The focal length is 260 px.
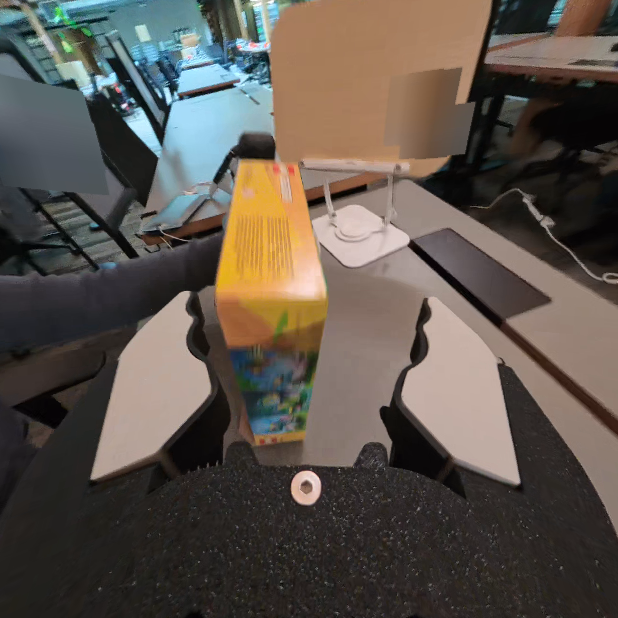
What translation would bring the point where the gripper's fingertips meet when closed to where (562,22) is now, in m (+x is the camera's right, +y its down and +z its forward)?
(1.734, -1.949, 1.628)

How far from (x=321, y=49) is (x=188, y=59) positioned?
6.24 meters

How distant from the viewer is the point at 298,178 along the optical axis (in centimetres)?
22.8

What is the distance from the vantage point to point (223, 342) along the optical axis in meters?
0.45

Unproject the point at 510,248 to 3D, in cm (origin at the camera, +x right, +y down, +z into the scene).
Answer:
(39.5, -11.8, 50.8)

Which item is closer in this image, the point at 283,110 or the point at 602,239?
the point at 283,110

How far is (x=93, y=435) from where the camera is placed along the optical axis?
62mm

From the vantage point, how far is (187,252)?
1.373 feet

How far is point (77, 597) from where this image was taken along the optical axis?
38 mm

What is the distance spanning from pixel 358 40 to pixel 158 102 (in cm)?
152.6

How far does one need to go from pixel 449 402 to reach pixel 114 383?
0.09 m

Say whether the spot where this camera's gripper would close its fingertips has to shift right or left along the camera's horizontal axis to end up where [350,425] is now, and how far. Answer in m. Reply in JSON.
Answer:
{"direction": "right", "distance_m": 0.053}

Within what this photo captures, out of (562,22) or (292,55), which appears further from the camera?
(562,22)

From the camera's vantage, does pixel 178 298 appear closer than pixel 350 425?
Yes

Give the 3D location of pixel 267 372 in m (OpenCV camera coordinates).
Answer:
(-0.030, 0.046, 0.189)

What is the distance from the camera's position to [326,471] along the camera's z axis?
2.04 inches

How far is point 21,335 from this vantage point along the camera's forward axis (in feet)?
1.16

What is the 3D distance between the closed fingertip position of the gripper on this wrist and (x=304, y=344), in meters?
0.04

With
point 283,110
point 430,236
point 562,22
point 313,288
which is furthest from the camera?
point 562,22

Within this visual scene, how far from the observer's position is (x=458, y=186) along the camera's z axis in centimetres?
198.2

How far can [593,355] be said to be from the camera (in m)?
0.35

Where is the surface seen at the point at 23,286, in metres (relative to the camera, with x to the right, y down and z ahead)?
(-0.390, -0.030, 0.354)

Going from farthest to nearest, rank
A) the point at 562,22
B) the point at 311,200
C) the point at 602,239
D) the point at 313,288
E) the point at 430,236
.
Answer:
the point at 562,22
the point at 602,239
the point at 311,200
the point at 430,236
the point at 313,288

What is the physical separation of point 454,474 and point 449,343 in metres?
0.04

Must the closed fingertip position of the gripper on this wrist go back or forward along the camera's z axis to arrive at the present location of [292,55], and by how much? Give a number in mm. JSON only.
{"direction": "forward", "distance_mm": 312}

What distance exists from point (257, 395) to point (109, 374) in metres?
0.15

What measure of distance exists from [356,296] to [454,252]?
0.23m
